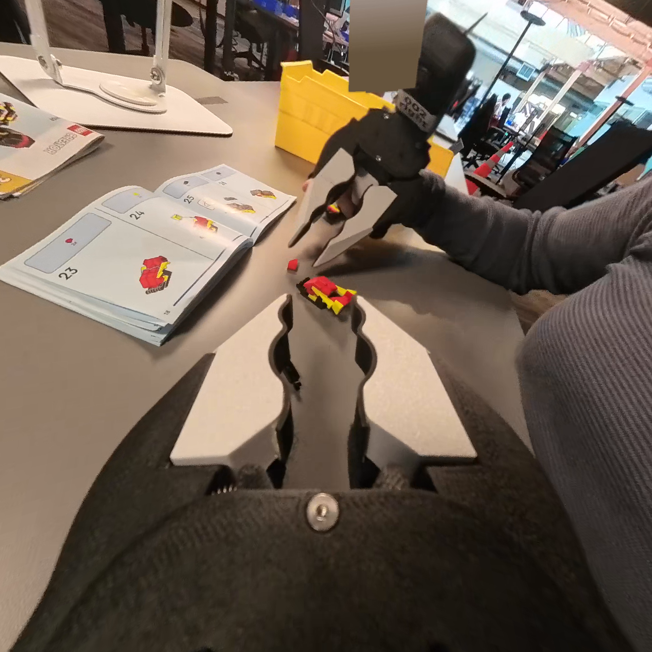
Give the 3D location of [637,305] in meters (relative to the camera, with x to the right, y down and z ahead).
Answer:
(0.240, -0.016, 0.210)

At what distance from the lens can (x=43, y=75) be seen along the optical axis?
0.32 m

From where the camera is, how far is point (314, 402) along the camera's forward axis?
181mm

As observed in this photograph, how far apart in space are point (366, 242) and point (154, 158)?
258 millimetres

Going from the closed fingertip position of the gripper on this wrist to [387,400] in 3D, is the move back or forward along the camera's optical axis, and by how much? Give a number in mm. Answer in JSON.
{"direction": "back", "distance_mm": 75}

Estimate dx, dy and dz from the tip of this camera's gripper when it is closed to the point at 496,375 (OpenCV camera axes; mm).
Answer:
(168, 64, 118)

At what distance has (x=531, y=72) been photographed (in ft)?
15.05

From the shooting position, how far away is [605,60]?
4480 mm

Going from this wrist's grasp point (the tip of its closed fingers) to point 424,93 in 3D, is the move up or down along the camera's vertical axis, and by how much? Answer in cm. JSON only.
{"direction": "up", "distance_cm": 16.2}

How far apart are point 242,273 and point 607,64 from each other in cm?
763.8

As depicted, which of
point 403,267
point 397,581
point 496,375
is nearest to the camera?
point 397,581

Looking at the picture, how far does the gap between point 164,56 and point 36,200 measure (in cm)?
33.8

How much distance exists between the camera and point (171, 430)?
0.225 feet

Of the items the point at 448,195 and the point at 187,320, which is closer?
the point at 187,320

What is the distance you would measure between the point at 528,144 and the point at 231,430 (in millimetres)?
5878

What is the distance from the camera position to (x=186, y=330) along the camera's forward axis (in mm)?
181

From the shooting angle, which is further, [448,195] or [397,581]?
[448,195]

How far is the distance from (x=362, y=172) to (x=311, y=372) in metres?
0.20

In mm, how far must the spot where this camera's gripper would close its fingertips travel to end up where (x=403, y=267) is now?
225

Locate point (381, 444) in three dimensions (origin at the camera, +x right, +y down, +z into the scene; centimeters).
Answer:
(1.4, 3.0, 6.9)

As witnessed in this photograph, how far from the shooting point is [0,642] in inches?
3.41

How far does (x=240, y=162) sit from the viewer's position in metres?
0.37

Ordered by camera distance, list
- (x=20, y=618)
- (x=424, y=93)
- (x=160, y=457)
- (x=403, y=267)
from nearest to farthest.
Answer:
(x=160, y=457) < (x=20, y=618) < (x=424, y=93) < (x=403, y=267)

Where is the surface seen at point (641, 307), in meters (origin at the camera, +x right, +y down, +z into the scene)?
(0.239, -0.014, 0.207)

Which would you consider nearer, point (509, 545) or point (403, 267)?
point (509, 545)

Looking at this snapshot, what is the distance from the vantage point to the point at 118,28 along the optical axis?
1.70 m

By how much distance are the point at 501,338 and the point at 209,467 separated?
34.7 cm
